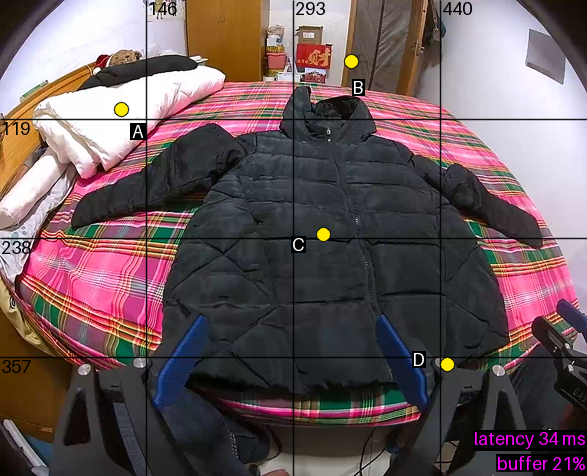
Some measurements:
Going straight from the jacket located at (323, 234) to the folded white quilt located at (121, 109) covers 73.8 centimetres.
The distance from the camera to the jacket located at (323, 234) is 29.6 centimetres.
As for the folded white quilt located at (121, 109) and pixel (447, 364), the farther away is the folded white quilt located at (121, 109).
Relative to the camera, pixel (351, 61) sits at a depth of 208.9 centimetres.
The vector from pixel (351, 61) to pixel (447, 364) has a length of 332.6 centimetres.
